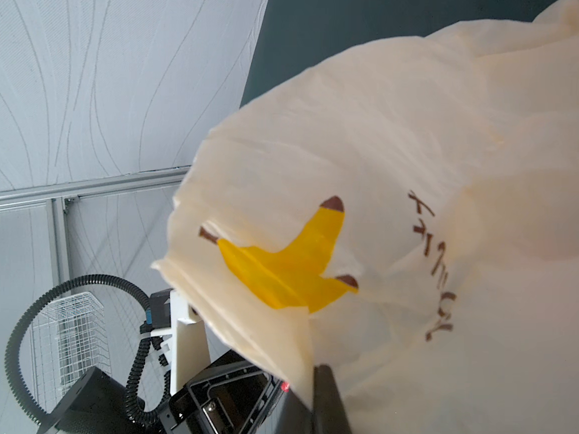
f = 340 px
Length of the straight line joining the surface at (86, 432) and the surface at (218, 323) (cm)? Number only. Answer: 27.8
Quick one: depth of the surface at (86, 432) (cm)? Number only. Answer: 29.9
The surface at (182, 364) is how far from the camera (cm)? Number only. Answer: 29.7
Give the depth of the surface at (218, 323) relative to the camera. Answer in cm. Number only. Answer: 10.6
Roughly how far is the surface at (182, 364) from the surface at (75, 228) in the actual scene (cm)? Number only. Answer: 67.3
